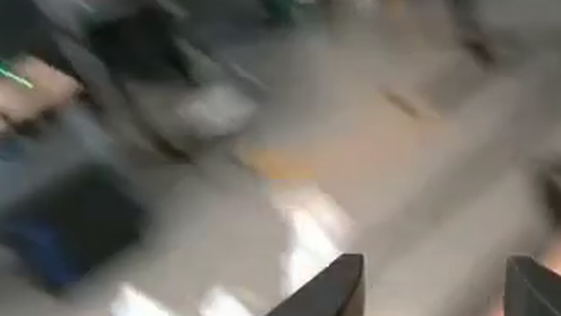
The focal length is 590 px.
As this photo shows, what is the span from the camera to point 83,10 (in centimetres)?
326.6

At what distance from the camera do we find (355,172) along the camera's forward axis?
2.633 m

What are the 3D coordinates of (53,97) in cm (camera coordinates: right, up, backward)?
(-97.5, 26.1, -279.5)

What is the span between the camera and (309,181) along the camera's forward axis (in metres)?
2.759

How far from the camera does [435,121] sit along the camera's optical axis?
2737 millimetres

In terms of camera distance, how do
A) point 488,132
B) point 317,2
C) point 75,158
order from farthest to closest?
point 317,2 > point 75,158 > point 488,132

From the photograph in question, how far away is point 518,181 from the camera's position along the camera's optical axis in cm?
203.4

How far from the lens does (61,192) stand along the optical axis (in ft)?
8.521

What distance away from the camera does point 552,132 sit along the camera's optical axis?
2.209 m

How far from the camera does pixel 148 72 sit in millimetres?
4364

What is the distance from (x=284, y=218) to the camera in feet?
8.361

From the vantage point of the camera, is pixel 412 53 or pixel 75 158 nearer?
pixel 75 158

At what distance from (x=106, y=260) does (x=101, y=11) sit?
133.6 cm

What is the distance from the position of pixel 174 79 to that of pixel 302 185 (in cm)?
199.9

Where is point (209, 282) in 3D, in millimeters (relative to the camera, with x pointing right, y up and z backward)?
(-267, -484, -2359)

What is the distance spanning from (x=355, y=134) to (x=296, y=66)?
1.576 metres

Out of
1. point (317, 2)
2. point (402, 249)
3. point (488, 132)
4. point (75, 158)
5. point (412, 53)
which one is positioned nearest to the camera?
point (402, 249)

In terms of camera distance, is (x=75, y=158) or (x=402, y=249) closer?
(x=402, y=249)

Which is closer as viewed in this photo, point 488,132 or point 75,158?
point 488,132

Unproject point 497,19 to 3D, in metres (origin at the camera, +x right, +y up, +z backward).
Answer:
(1.375, 0.883, -3.604)

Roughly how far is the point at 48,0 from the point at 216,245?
240.9cm

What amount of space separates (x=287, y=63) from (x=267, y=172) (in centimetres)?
175.0

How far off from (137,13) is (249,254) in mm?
1686
